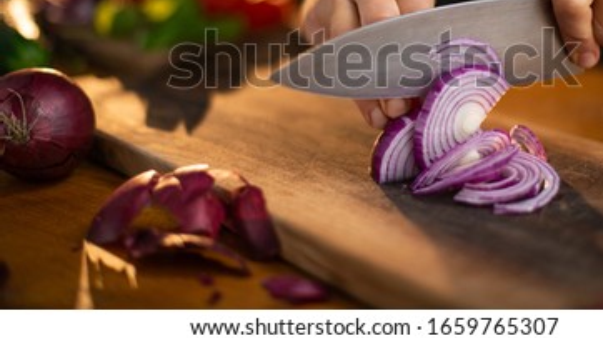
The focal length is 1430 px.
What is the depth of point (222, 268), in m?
0.81
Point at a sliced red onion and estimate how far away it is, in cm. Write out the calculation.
Location: (465, 140)
Edges: (425, 97), (533, 210)
Apparent size = sqrt((533 - 425)^2 + (210 - 97)^2) = 156 px
Physical size: about 9.7 cm
Depth = focal length * physical size / apparent size = 1430 * 9.7 / 156 = 88.9 cm
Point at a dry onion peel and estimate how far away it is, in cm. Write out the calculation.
Location: (190, 208)
Edges: (104, 203), (267, 212)
Apparent size = sqrt((267 - 104)^2 + (212 - 203)^2) = 163 px
Physical size: about 9.4 cm
Depth = focal length * physical size / apparent size = 1430 * 9.4 / 163 = 82.5 cm
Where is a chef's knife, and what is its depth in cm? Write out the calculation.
Location: (415, 42)
Edges: (272, 75), (555, 29)
Apparent size = sqrt((555 - 272)^2 + (75 - 29)^2) = 287 px
Physical size: about 18.4 cm
Depth = focal length * physical size / apparent size = 1430 * 18.4 / 287 = 91.7 cm
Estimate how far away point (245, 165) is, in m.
0.92
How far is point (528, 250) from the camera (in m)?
0.80
